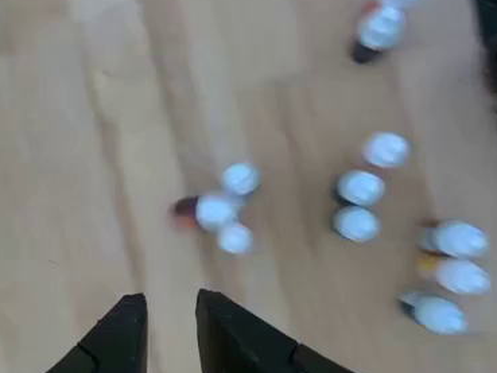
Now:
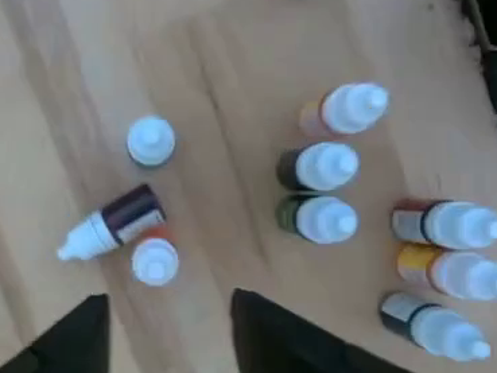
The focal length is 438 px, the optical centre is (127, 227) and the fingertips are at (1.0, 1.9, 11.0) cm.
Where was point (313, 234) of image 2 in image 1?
[347, 234]
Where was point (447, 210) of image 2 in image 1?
[447, 227]
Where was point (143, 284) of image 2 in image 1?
[224, 251]
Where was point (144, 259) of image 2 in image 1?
[228, 233]
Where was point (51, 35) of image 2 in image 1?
[184, 84]
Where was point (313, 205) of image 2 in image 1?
[347, 212]
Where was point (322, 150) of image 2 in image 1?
[355, 175]
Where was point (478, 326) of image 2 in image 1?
[466, 313]
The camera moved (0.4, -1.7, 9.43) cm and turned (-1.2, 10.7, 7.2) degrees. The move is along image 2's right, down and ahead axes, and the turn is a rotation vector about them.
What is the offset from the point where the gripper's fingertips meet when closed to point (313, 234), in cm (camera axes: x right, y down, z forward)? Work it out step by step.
In image 1: (347, 234)
Lens distortion: small
Corrected for the turn = (347, 234) rotated by (1.2, -10.7, -7.2) degrees = (251, 204)
Parallax in x = 251 - 313 = -62 px
Pixels from centre = 251 - 127 = 124 px
Depth = (focal length · move right - pixels from centre · move ahead) / parallax = (438 · 0.4 - 124 · 9.43) / (-62) = (175.2 - 1169.32) / (-62) = -994.12 / (-62) = 16.0 cm
Right of the camera = (x - centre x) · depth / focal length = (313 - 127) · 16.0 / 438 = 6.8 cm
Down from the camera = (y - centre y) · depth / focal length = (234 - 227) · 16.0 / 438 = 0.3 cm
Offset = (right, down, depth) - fingertips = (6.8, 0.3, 16.0) - (1.0, 1.9, 11.0) = (5.8, -1.6, 5.0) cm
Between the fingers? no
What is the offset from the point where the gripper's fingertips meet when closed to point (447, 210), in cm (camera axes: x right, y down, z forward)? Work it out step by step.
In image 1: (447, 227)
Lens distortion: small
Corrected for the turn = (447, 227) rotated by (1.2, -10.7, -7.2) degrees = (333, 187)
Parallax in x = 333 - 447 = -114 px
Pixels from centre = 333 - 127 = 206 px
Depth = (focal length · move right - pixels from centre · move ahead) / parallax = (438 · 0.4 - 206 · 9.43) / (-114) = (175.2 - 1942.58) / (-114) = -1767.38 / (-114) = 15.5 cm
Right of the camera = (x - centre x) · depth / focal length = (447 - 127) · 15.5 / 438 = 11.3 cm
Down from the camera = (y - centre y) · depth / focal length = (210 - 227) · 15.5 / 438 = -0.6 cm
Offset = (right, down, depth) - fingertips = (11.3, -0.6, 15.5) - (1.0, 1.9, 11.0) = (10.3, -2.5, 4.5) cm
Between the fingers? no
